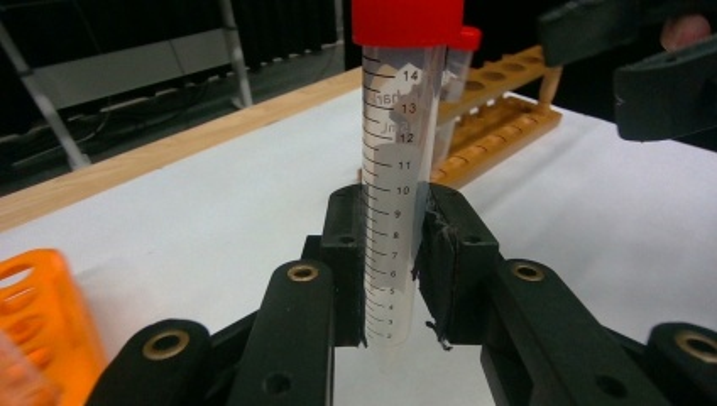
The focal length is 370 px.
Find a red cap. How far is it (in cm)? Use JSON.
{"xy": [394, 22], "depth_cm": 6.1}
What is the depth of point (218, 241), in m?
0.281
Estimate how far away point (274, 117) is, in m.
0.482
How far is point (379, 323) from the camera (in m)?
0.103
